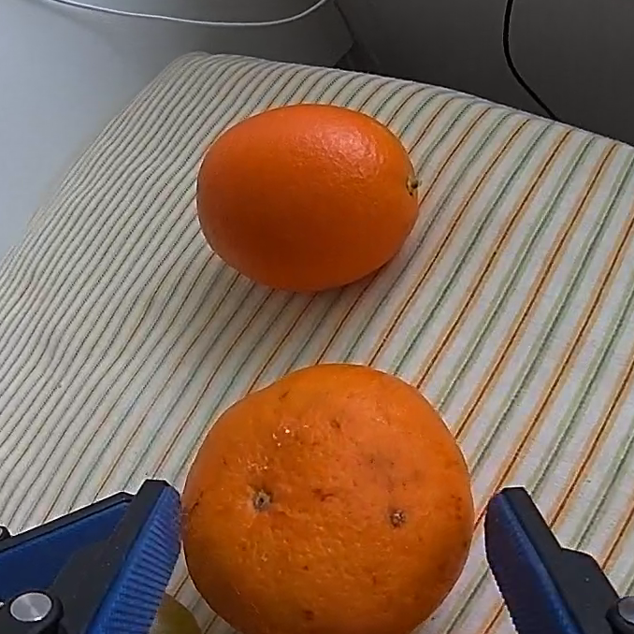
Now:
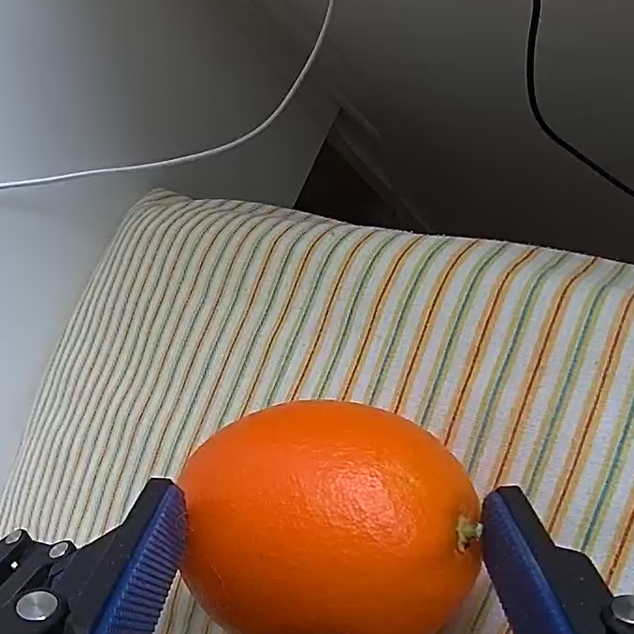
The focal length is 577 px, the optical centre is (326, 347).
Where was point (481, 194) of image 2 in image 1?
hidden
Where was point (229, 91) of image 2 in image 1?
out of view
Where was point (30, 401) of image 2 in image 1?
[54, 179]
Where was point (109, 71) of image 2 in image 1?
out of view
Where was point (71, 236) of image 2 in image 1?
[127, 61]
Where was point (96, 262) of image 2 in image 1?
[139, 87]
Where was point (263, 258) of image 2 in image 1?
[281, 80]
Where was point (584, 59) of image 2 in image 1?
[549, 22]
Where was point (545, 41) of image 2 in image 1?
[521, 3]
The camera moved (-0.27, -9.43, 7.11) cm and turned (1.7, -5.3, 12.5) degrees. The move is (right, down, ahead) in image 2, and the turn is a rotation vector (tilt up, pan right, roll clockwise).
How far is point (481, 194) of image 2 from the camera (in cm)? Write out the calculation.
Match in image 1: hidden, so can't triangulate
Estimated depth ≈ 44.7 cm
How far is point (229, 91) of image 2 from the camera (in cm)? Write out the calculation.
Match in image 1: out of view, so can't triangulate
Estimated depth ≈ 34.5 cm
